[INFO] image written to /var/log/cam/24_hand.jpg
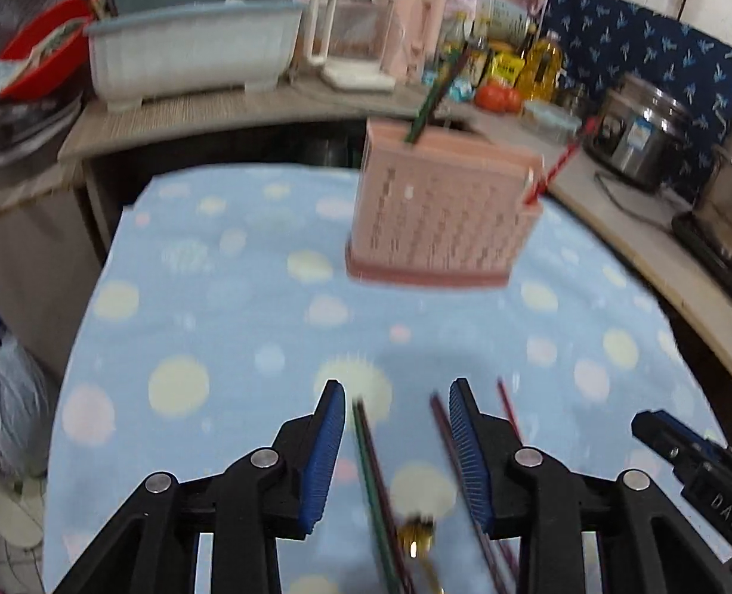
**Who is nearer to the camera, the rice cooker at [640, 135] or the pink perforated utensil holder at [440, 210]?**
The pink perforated utensil holder, it seems.

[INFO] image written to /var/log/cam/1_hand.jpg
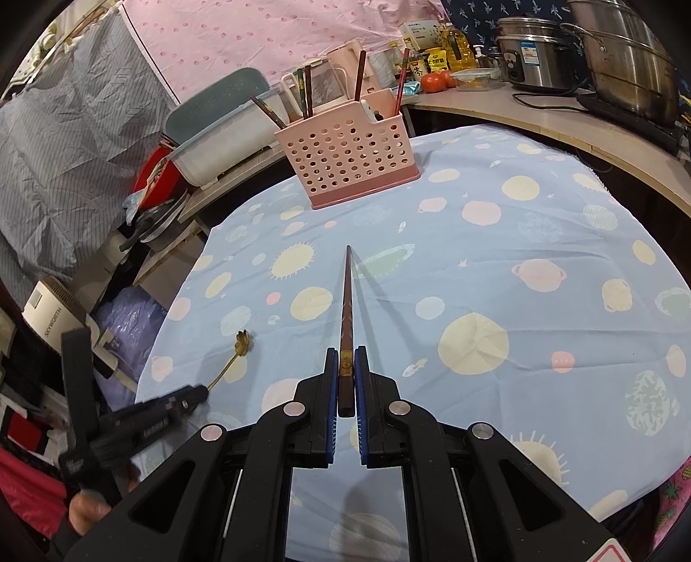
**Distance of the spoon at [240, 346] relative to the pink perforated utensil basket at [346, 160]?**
That's roughly 29.3 centimetres.

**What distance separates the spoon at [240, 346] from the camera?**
Estimated at 26.2 centimetres.

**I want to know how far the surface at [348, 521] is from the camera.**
Somewhere near 12.3 centimetres.

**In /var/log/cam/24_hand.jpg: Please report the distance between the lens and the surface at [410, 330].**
About 33.3 centimetres from the camera.

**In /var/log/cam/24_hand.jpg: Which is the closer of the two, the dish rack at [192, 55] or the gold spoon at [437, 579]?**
The gold spoon is in front.

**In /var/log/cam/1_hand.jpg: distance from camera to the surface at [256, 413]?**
Around 20.6 centimetres.

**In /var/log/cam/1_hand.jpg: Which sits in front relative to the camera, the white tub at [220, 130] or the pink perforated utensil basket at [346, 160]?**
Should be the pink perforated utensil basket.

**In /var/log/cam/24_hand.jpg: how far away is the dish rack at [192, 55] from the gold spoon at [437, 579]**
Around 73.3 centimetres, point to point.

